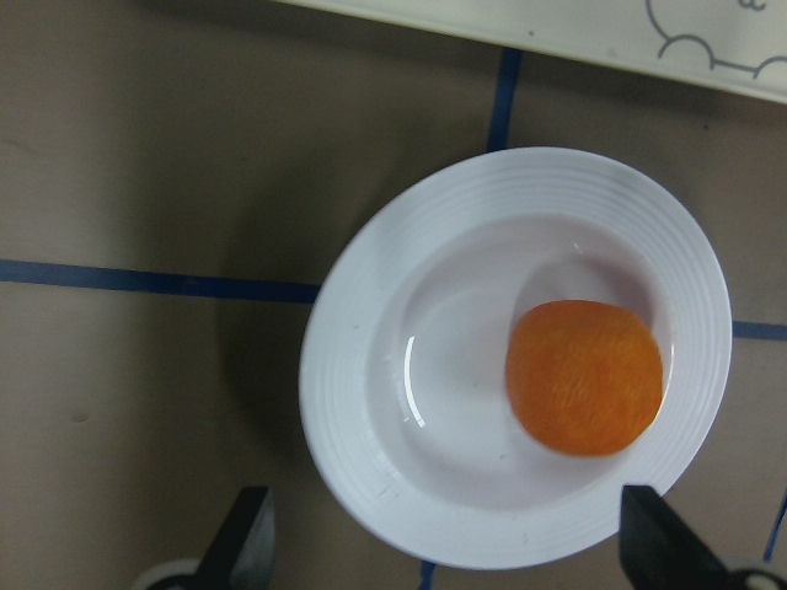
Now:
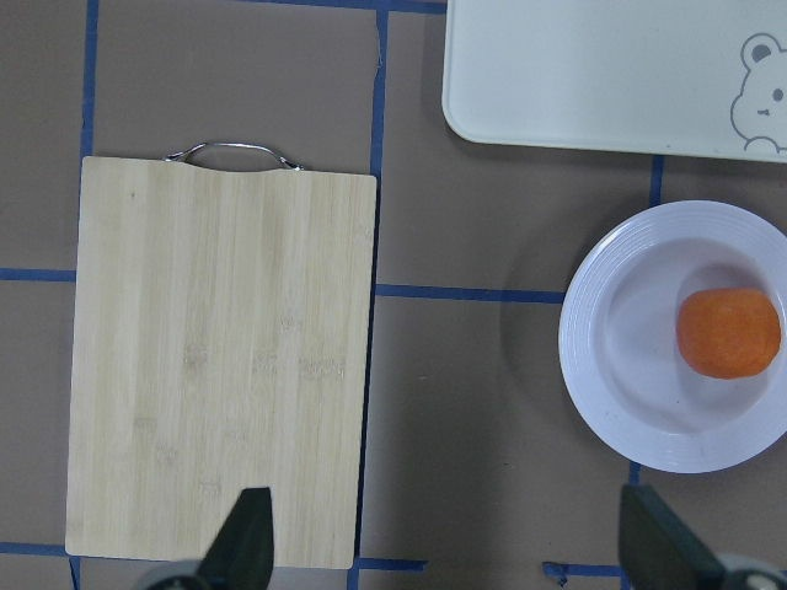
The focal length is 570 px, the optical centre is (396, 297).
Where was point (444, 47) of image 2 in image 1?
out of view
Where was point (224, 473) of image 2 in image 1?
out of view
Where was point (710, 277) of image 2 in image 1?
[571, 274]
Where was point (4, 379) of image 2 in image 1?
out of view
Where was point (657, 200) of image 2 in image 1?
[500, 137]
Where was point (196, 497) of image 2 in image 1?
out of view
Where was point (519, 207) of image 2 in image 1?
[252, 127]
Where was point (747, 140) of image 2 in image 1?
[666, 40]
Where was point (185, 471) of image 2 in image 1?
out of view
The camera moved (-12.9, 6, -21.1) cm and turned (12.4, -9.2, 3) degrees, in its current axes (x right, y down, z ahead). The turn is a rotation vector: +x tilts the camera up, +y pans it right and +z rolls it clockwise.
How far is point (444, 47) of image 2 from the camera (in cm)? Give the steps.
Match in image 1: out of view, so can't triangulate
Depth by eye ≈ 47.7 cm
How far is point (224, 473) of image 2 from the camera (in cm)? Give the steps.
Match in image 1: out of view, so can't triangulate
Depth by eye ≈ 47.3 cm
